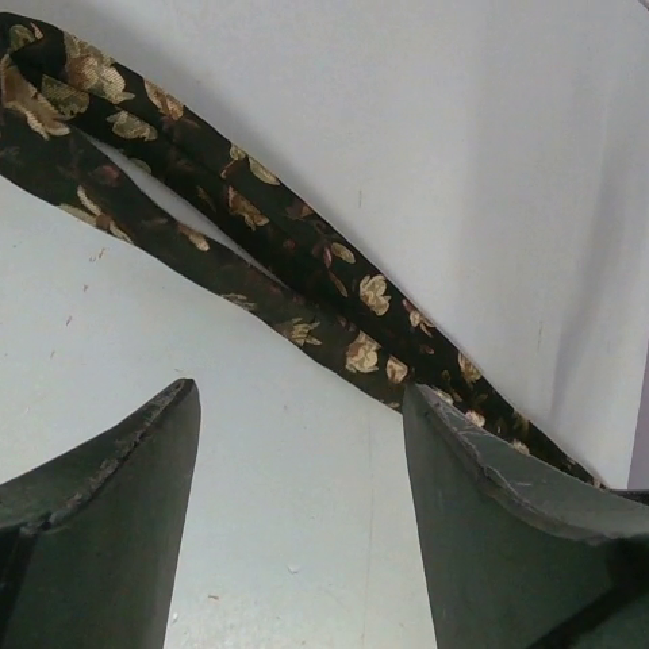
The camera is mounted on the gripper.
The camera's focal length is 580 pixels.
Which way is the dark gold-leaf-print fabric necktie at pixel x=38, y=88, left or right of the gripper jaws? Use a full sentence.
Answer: For alignment with the dark gold-leaf-print fabric necktie at pixel x=38, y=88, the direction of travel is left.
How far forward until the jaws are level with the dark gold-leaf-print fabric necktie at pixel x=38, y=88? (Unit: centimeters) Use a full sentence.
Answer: To be level with the dark gold-leaf-print fabric necktie at pixel x=38, y=88, the gripper must still advance 11.4 centimeters.
